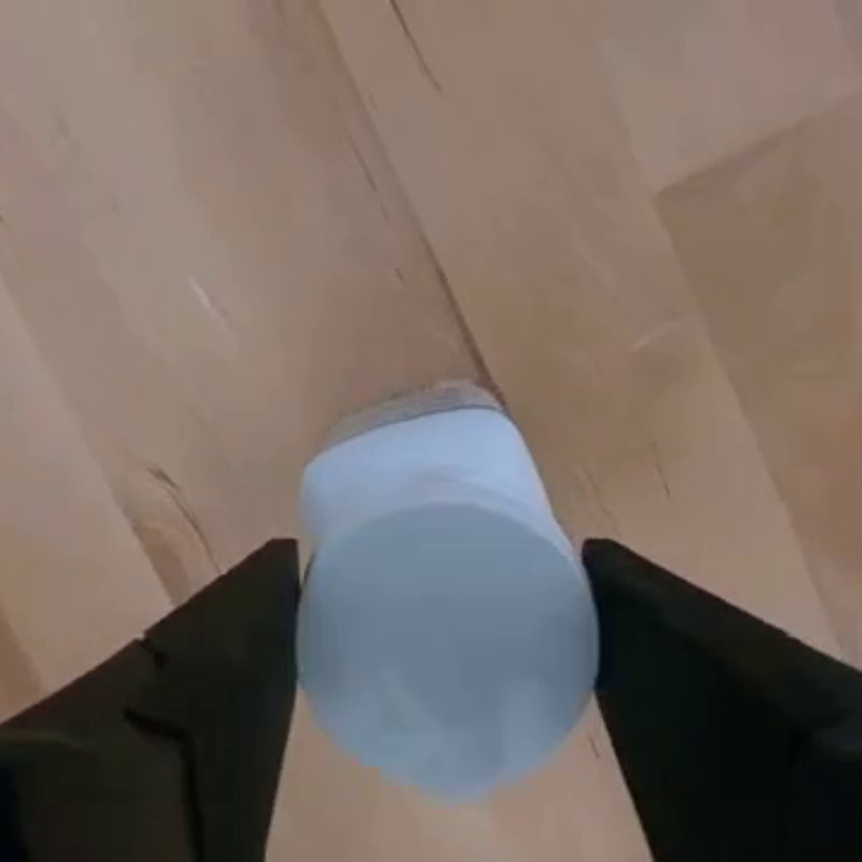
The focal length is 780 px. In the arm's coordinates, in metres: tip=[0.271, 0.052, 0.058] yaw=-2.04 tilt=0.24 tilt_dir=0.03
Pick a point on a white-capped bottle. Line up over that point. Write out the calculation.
White-capped bottle: pixel (448, 628)
Going straight down, the gripper lands at: (449, 566)
Offset right in the picture ≈ 0.000 m
Offset up in the picture ≈ -0.003 m
Picture right, in the arm's axes = (cos(yaw), sin(yaw)) = (cos(-2.04), sin(-2.04)) = (-0.452, -0.892)
Picture up, in the arm's axes = (-sin(yaw), cos(yaw)) = (0.892, -0.452)
Move = offset right × picture right + offset up × picture up = 0.000 × (-0.452, -0.892) + (-0.003) × (0.892, -0.452) = (-0.003, 0.001) m
New position = tip + move = (0.271, 0.052) + (-0.003, 0.001) = (0.268, 0.053) m
Distance to move = √((-0.003)² + 0.001²) = 0.003 m
Lined up already (within 0.02 m)? 0.003 < 0.02, so yes
